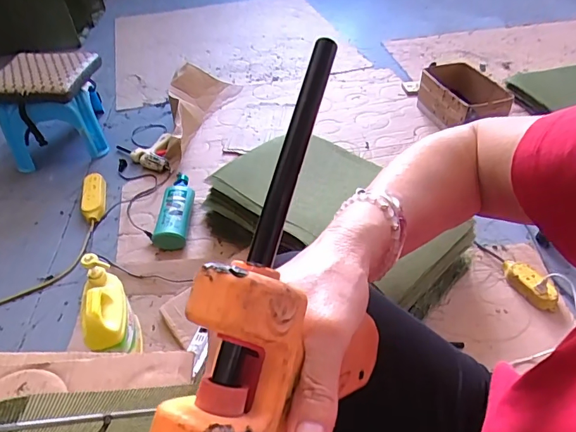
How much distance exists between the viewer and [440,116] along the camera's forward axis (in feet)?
4.75

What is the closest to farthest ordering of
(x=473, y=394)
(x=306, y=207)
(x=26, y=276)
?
(x=473, y=394), (x=306, y=207), (x=26, y=276)

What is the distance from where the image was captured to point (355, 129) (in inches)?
58.86

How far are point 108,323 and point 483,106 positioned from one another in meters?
1.20

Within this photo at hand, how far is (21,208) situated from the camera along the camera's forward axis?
135.8 cm

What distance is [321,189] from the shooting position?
1.04 m

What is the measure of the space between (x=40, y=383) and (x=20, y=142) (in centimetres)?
108.7

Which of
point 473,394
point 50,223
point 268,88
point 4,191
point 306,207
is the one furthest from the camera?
point 268,88

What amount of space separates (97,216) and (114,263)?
0.701 feet

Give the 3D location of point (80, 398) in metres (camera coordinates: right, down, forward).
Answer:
(-0.107, 0.094, 0.223)

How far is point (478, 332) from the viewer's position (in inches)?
35.95

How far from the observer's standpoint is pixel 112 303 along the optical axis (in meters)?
0.79

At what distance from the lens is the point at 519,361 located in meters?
0.86

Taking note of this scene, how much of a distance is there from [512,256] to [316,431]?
0.99 m

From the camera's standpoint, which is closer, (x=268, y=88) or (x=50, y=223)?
(x=50, y=223)

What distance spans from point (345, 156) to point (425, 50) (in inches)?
42.67

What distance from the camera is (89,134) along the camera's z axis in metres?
1.40

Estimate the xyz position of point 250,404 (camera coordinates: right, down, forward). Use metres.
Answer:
(-0.015, 0.075, 0.172)

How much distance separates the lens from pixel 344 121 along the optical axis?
1.53 metres

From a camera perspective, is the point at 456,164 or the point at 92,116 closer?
the point at 456,164

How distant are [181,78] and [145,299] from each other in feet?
2.79

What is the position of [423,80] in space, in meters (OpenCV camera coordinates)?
(0.458, -0.458, 1.462)
